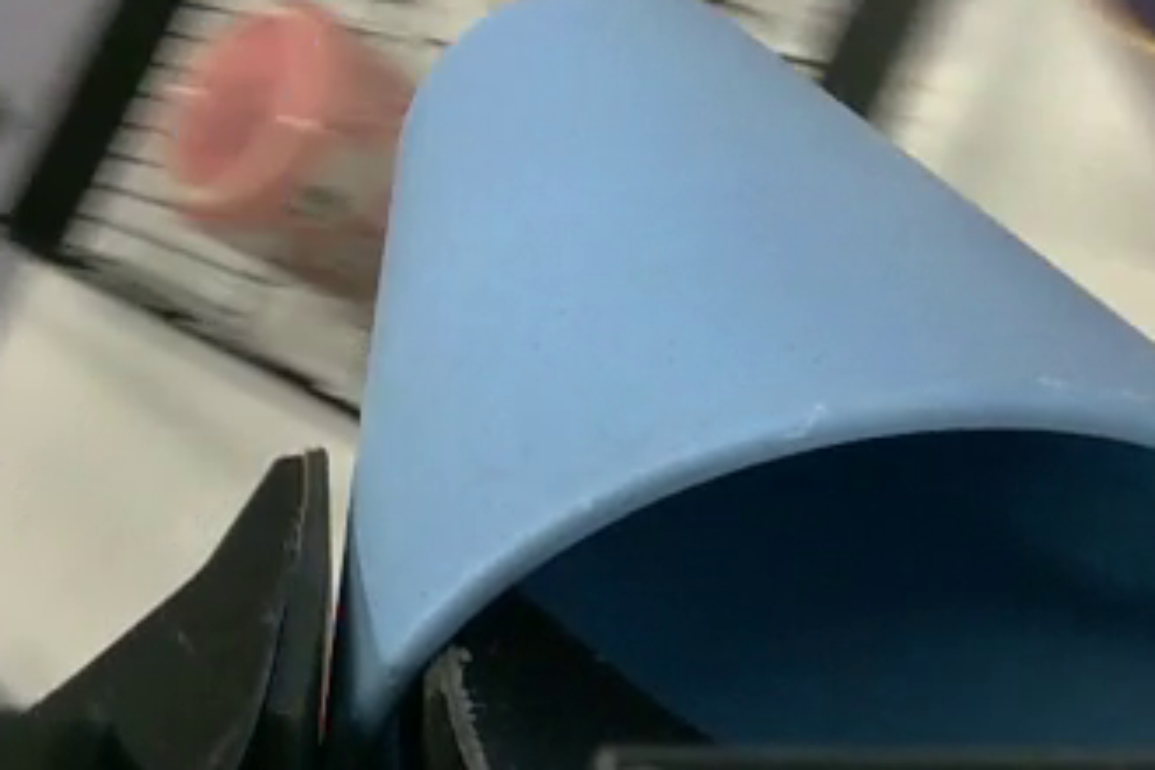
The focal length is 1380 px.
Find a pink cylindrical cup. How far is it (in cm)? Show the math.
Location: (288, 110)
Opposite edges: (249, 249), (355, 36)
Span in the image = sqrt((355 - 249)^2 + (249 - 36)^2) = 238 px
Real span: about 7.9 cm
Depth = focal length * real span / span in the image = 1380 * 7.9 / 238 = 45.8 cm
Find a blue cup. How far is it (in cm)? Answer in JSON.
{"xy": [722, 390], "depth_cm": 9.1}
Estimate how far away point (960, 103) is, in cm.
45.2
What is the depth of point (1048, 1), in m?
0.445
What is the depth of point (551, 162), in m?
0.135
